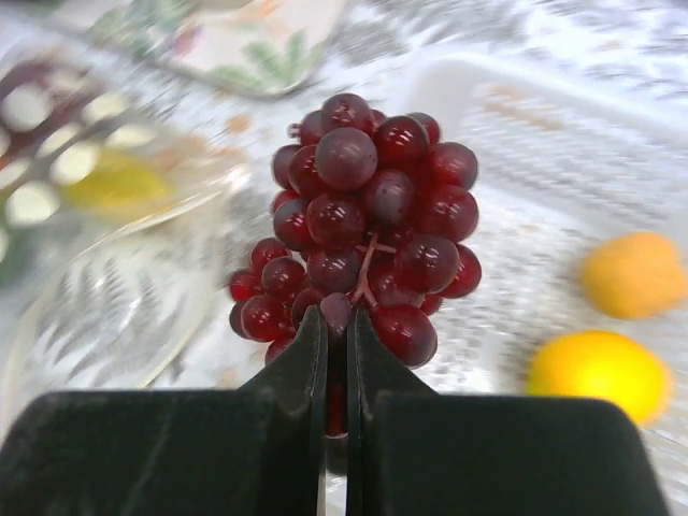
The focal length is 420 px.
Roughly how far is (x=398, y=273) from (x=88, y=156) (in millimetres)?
252

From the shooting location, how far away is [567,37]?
0.393 meters

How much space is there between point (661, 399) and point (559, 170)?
0.190 m

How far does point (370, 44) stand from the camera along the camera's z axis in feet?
1.303

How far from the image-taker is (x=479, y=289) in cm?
33.3

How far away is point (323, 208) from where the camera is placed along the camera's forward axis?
143mm

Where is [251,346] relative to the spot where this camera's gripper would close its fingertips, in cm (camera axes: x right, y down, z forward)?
(-7.2, 4.7, 18.1)

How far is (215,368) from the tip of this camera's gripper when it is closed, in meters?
0.213

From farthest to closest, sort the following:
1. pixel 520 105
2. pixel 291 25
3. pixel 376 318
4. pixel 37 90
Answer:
pixel 291 25, pixel 520 105, pixel 37 90, pixel 376 318

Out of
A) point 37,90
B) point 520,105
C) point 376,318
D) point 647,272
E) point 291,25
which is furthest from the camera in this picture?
point 291,25

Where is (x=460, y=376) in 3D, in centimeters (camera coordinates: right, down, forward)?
(8.8, 8.6, 31.7)

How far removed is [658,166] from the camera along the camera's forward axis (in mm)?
351

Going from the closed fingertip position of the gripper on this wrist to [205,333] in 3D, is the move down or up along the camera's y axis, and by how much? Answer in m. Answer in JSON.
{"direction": "down", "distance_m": 0.037}

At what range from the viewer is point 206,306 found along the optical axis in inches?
13.37

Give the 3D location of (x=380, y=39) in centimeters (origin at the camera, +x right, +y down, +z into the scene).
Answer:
(3.4, -21.2, 39.8)

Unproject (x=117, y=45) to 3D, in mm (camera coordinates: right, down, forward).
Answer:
(-219, -210, 403)

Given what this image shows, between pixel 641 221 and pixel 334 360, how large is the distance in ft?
1.083

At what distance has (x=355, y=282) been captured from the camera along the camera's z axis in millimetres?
146

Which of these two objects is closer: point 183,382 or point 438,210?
point 438,210

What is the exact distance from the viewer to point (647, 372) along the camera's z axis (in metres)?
0.256

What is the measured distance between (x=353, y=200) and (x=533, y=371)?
21.2cm

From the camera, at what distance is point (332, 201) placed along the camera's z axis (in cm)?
14.4

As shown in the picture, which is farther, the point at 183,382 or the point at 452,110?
the point at 452,110

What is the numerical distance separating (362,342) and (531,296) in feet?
0.870

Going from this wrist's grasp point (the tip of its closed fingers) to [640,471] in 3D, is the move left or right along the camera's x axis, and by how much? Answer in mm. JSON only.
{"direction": "right", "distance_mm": 23}

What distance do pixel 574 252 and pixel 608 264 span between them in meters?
0.049
